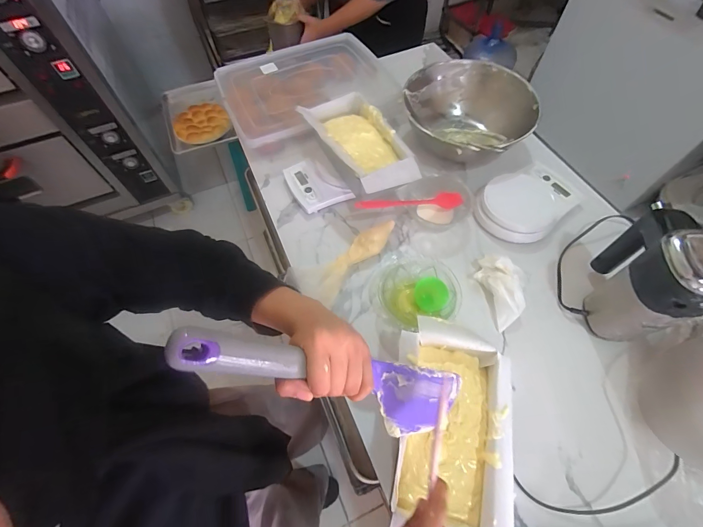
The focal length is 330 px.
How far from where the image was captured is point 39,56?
3.128 ft

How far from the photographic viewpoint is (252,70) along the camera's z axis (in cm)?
75.0

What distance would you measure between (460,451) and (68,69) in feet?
4.641

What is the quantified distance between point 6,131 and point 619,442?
170.5 cm

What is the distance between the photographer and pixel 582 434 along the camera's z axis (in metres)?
0.448

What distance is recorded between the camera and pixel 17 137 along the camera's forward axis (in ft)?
3.519

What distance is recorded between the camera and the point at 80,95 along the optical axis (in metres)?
1.069

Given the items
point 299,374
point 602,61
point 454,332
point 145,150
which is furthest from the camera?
point 602,61

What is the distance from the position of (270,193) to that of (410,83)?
14.58 inches

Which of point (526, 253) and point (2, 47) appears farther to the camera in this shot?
point (2, 47)

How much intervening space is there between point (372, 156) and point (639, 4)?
1.478 m

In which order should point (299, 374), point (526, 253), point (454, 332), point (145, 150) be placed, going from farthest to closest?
point (145, 150) → point (526, 253) → point (454, 332) → point (299, 374)

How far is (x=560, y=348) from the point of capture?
0.501 m

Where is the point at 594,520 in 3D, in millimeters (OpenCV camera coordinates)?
(293, 310, 399)

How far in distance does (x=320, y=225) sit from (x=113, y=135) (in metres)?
1.056

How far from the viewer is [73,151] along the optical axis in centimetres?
117.3

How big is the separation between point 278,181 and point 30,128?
1013 mm

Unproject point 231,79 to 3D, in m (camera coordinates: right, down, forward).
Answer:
(-0.274, -0.417, 0.753)

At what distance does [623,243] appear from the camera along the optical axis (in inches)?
18.95

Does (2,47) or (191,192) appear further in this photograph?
(191,192)

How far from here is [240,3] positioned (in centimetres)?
120.3

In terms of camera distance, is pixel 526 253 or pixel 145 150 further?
pixel 145 150

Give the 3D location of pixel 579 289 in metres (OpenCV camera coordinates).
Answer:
(0.371, 0.042, 0.539)
